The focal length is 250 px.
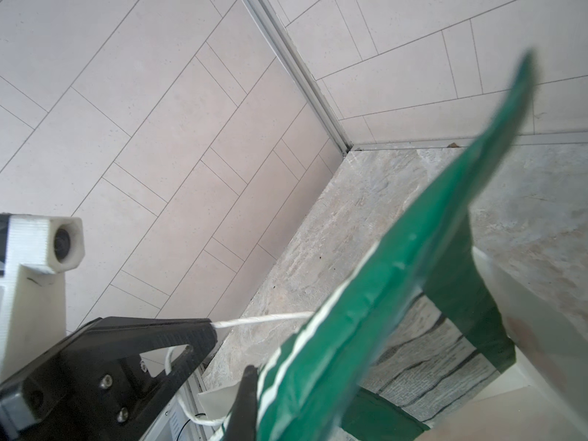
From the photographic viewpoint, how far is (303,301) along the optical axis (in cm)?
54.5

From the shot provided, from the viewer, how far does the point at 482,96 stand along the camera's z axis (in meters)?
0.48

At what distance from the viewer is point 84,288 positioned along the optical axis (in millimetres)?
468

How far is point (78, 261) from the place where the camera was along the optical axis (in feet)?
0.48

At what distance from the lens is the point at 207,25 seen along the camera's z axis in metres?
0.52

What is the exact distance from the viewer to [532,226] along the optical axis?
0.39 meters

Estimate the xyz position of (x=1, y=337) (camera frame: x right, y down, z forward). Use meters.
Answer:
(-0.153, 0.057, 0.106)

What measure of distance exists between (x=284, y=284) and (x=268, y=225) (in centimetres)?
17.5

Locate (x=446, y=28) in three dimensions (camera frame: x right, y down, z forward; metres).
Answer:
(0.228, -0.272, 0.433)

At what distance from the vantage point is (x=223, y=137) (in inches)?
23.11

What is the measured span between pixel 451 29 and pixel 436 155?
0.20 metres

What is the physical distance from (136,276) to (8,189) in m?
0.27

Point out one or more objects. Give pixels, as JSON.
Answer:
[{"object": "cord handle", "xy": [261, 318]}]

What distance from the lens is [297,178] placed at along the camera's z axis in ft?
2.40

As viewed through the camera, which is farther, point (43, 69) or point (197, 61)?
point (197, 61)

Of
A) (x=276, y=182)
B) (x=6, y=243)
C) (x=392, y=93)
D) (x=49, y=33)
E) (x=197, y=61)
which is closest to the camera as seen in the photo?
(x=6, y=243)

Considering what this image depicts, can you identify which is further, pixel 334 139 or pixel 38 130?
pixel 334 139

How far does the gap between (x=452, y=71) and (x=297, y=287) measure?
0.47 metres
